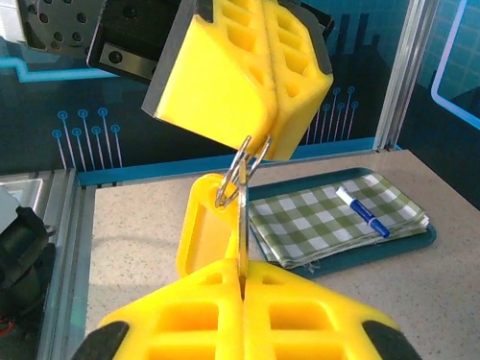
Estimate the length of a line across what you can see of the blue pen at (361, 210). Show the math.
Actual size: about 12.5 cm
Endpoints: (338, 188), (388, 236)
Apparent size = sqrt((388 - 338)^2 + (236 - 188)^2) = 69 px
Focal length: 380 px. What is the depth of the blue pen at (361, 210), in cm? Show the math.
Distance = focal length * actual size / apparent size = 380 * 12.5 / 69 = 68.8 cm
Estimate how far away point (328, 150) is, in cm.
91.8
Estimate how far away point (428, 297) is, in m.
0.543
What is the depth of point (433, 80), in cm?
79.6
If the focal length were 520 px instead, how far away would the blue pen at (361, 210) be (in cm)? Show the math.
Distance = focal length * actual size / apparent size = 520 * 12.5 / 69 = 94.2 cm
